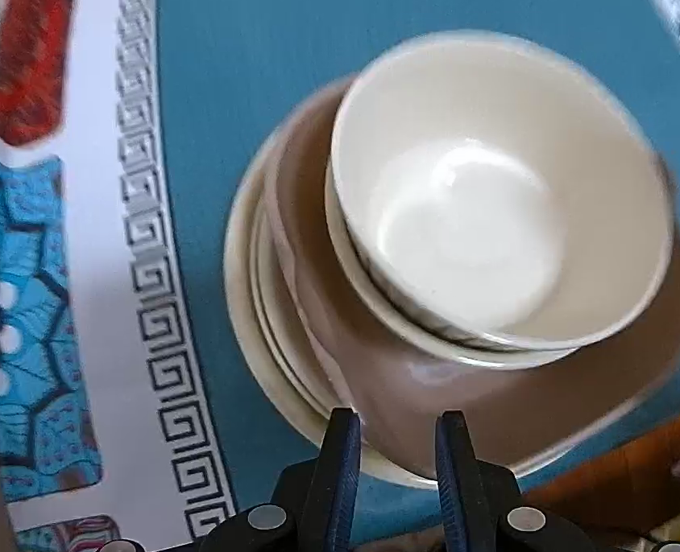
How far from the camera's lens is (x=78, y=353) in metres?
0.233

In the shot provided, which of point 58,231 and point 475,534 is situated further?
point 58,231

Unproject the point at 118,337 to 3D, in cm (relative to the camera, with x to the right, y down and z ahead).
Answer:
(-11.6, 3.0, 23.7)

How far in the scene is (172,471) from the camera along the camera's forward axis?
221 millimetres

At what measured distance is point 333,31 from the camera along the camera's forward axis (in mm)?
289

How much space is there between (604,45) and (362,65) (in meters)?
0.181

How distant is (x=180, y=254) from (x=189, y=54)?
13.3cm

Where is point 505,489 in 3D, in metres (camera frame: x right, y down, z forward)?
(0.031, 0.040, 0.083)

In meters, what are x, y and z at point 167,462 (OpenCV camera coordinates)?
(-0.088, 0.090, 0.222)

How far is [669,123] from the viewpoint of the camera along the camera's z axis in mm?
287

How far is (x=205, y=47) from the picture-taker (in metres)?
0.282

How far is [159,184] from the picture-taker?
25.8 centimetres

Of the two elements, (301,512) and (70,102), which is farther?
(70,102)

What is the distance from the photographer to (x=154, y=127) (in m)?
0.266

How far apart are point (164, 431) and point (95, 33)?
0.864 feet

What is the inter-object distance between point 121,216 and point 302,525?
223 mm

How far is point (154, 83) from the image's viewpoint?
0.274 m

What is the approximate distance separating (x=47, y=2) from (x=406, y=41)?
0.267m

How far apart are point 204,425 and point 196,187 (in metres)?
0.124

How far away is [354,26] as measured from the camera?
0.290m

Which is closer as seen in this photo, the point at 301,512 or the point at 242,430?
the point at 301,512
